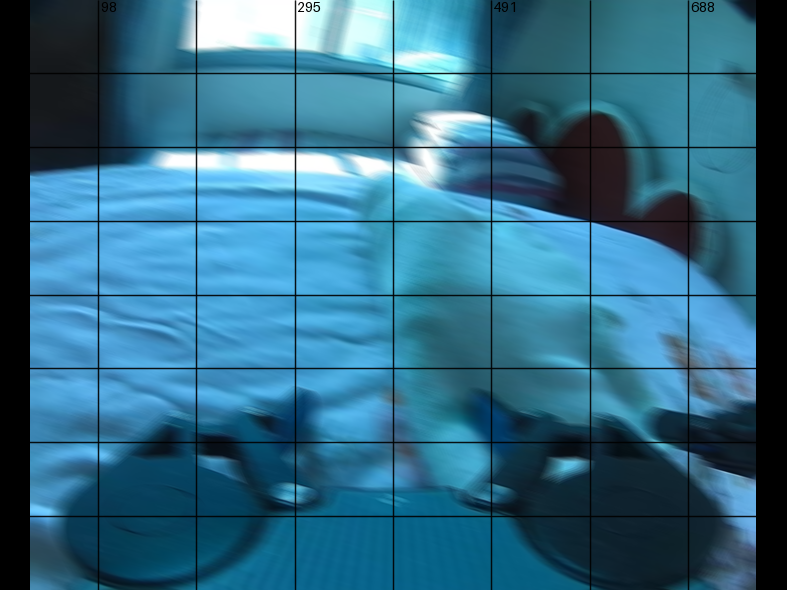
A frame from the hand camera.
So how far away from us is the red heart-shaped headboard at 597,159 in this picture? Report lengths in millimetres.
About 1176 millimetres.
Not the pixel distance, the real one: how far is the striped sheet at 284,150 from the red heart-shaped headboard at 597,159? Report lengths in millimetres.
About 1376 millimetres.
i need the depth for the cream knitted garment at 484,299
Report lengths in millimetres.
About 189 millimetres.
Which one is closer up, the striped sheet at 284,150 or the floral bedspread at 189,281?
The floral bedspread.
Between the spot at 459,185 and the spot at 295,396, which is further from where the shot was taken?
The spot at 459,185.
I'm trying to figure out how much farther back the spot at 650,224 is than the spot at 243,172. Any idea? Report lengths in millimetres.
About 603 millimetres.
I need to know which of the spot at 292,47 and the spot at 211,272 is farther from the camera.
The spot at 292,47.
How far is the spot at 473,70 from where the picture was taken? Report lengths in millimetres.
About 1441 millimetres.
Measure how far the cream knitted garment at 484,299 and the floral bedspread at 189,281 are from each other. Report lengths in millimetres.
About 200 millimetres.
